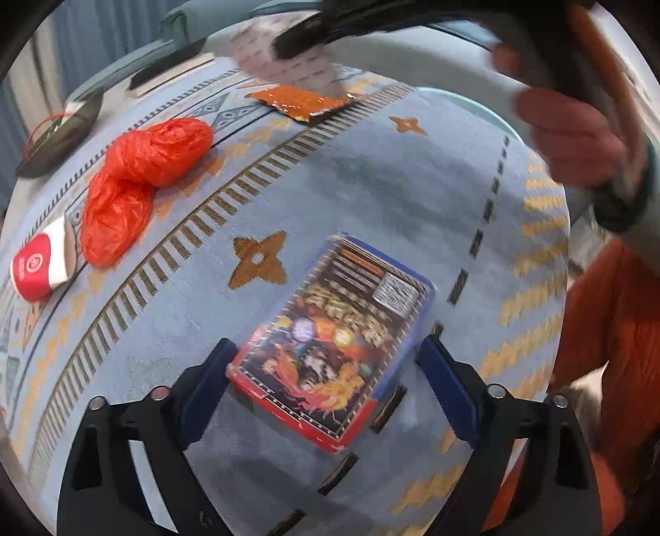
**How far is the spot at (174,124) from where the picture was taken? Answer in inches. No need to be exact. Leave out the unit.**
6

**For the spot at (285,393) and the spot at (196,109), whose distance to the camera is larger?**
spot at (196,109)

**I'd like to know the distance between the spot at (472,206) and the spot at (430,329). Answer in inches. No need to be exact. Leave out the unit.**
4

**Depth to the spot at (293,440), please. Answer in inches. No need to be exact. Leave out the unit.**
4

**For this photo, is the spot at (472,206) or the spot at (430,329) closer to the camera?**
spot at (430,329)

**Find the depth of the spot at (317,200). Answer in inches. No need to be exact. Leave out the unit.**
6

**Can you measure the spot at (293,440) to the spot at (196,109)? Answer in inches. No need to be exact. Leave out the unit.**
14

